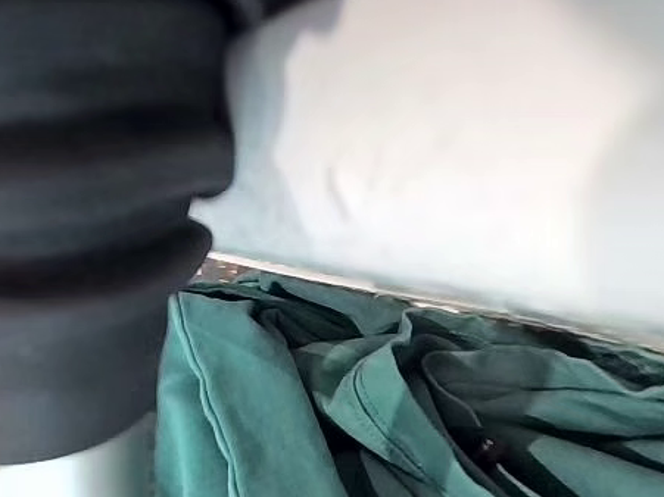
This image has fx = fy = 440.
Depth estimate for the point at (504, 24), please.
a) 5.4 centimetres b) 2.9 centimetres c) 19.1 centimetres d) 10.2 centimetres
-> d
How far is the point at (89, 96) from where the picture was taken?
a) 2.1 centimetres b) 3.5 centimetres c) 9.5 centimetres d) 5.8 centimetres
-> c
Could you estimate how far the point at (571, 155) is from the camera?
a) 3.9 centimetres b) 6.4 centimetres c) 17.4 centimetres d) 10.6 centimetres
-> d
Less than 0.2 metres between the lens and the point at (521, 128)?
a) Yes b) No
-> a
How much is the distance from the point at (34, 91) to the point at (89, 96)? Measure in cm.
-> 1.0 centimetres
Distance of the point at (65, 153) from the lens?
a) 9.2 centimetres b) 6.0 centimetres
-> a
